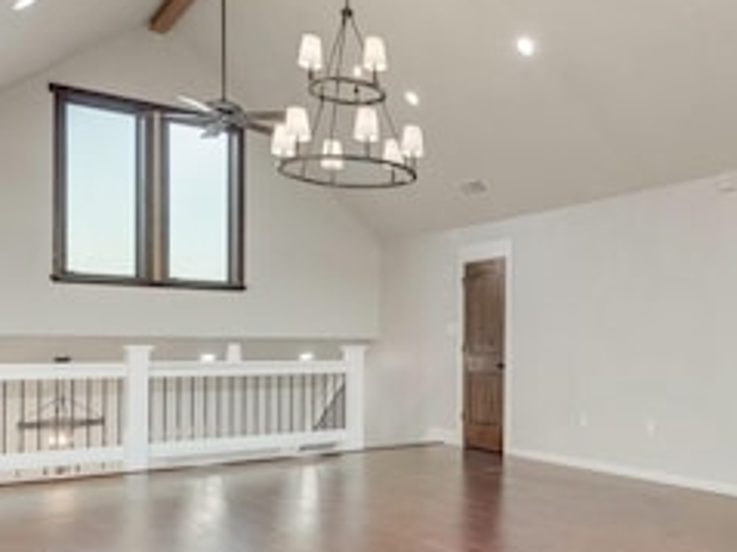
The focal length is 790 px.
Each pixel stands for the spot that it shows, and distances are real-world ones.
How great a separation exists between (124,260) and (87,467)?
7.23 feet

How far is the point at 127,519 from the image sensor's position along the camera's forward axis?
5571 mm

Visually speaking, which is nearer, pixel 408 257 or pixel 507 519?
pixel 507 519

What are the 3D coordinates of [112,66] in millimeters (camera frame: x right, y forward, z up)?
(-2348, 8970, 2020)

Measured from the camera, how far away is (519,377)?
8005 millimetres

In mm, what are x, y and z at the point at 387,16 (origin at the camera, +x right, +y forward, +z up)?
(236, 6517, 1990)

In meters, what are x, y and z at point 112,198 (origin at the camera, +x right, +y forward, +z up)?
(-2.43, 9.10, 0.72)

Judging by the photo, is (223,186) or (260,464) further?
(223,186)

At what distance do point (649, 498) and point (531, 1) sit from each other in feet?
12.0

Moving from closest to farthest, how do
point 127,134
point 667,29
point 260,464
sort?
point 667,29
point 260,464
point 127,134

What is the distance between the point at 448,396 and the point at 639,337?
10.0 feet

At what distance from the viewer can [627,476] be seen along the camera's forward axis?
6494mm

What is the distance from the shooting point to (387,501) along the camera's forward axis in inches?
231

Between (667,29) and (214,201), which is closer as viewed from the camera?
(667,29)

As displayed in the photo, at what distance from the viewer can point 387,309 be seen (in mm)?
10218

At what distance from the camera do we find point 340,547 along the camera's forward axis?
15.1 feet

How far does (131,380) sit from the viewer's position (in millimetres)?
7668

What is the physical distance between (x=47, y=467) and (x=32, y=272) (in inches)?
82.1

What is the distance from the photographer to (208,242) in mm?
9462

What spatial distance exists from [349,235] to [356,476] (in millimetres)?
3843

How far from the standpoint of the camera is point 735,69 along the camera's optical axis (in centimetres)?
486

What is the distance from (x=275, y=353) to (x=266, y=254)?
1271 mm

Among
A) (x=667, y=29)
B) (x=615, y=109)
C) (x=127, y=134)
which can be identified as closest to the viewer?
(x=667, y=29)
